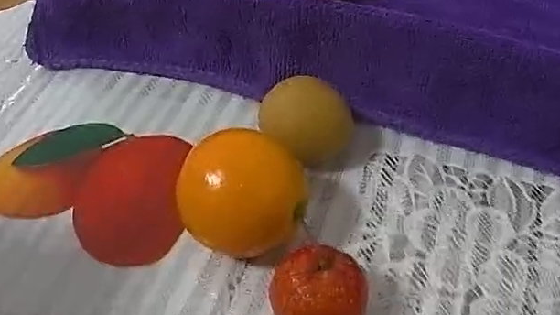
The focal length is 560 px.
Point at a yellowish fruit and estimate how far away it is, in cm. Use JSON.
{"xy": [303, 111], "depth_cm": 15.9}
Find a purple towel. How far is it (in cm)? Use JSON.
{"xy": [542, 24], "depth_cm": 21.1}
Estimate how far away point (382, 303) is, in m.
0.14
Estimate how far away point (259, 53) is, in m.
0.18
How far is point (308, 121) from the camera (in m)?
0.16
